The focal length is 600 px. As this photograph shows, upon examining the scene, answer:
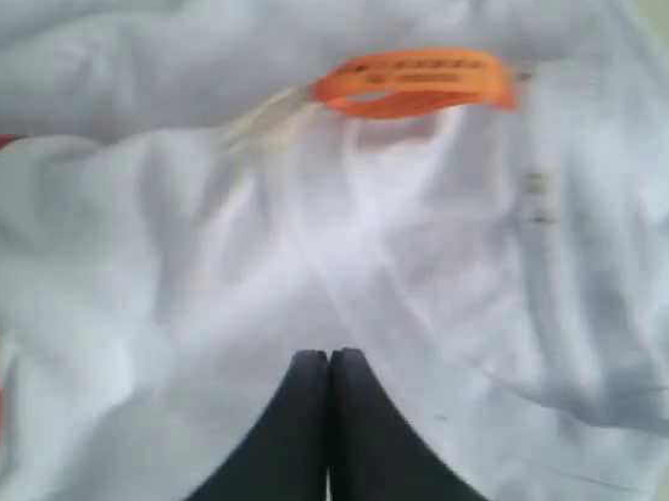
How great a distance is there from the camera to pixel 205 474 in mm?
195

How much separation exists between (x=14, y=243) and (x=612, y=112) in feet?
0.589

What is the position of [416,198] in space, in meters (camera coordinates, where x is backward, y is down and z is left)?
(-0.183, -0.016, -0.025)

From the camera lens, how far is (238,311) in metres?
0.186

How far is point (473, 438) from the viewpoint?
7.32 inches

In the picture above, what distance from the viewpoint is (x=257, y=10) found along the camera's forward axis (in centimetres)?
18.7

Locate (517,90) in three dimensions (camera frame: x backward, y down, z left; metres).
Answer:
(-0.176, -0.047, -0.054)

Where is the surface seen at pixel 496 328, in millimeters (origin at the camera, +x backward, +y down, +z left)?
(-181, 23, -48)

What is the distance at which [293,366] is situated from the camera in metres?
0.108

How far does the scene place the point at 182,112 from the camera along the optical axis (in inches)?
7.58

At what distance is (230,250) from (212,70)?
2.31 inches

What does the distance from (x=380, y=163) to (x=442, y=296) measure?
44 mm

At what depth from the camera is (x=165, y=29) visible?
191 millimetres

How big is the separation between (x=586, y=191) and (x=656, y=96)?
0.108 feet

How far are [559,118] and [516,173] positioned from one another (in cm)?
2.0

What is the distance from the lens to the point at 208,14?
0.188m

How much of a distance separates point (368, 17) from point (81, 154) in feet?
0.321

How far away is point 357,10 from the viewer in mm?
184
